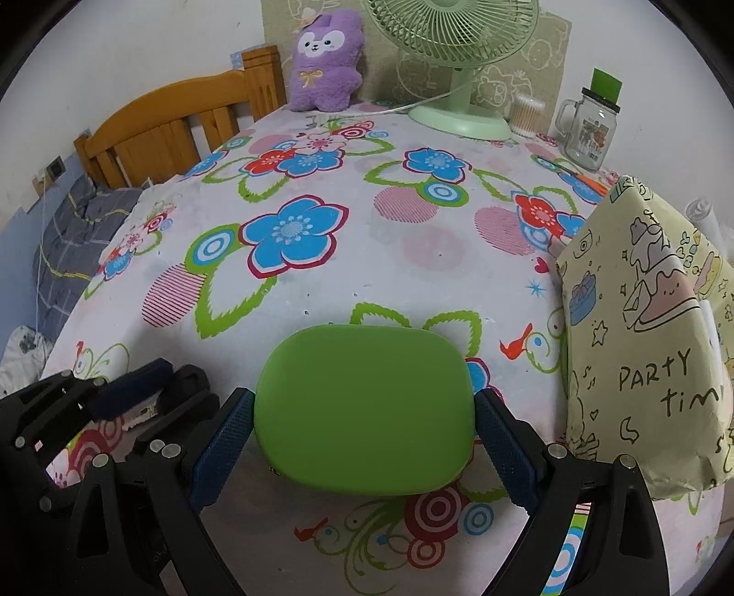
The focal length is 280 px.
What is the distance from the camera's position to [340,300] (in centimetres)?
16.8

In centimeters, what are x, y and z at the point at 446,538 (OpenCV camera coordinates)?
(3.7, 10.1, 9.4)

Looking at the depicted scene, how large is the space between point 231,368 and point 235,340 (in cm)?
1.8

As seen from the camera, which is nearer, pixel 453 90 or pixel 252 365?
pixel 252 365

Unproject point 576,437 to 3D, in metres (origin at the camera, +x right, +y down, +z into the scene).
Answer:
(0.098, 0.057, 0.094)

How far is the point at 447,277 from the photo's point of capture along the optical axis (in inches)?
6.95

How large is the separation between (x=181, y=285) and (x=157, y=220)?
12.8cm

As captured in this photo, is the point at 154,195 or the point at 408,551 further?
the point at 154,195

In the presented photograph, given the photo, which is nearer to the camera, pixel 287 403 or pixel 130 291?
pixel 287 403

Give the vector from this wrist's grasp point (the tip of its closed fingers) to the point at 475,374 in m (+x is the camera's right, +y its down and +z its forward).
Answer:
(0.058, -0.005, 0.010)

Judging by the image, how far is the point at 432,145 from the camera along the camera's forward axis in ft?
0.99

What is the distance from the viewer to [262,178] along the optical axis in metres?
0.26

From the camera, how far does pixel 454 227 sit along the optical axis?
0.20 metres

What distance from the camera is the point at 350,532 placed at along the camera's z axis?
98 millimetres

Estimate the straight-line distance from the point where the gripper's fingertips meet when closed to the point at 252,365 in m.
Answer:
0.07

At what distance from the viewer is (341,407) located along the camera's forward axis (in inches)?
4.08

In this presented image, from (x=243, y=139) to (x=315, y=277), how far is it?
0.33m

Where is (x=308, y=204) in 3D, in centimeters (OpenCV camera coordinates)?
(-4.7, -9.4, 22.5)

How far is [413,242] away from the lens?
0.20m

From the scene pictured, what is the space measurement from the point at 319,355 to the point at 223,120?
682 mm

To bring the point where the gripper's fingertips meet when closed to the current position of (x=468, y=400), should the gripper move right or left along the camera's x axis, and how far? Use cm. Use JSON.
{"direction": "right", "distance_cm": 4.1}

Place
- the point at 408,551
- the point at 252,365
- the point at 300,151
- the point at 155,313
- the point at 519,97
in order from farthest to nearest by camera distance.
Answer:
the point at 519,97 → the point at 300,151 → the point at 155,313 → the point at 252,365 → the point at 408,551

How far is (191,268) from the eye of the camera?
0.616ft

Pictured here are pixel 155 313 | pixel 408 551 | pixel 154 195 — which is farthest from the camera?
pixel 154 195

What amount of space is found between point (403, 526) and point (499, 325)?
122mm

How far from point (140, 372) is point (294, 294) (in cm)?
10.4

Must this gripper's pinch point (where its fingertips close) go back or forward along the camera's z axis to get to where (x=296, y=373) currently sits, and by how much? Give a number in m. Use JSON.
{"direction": "back", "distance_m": 0.018}
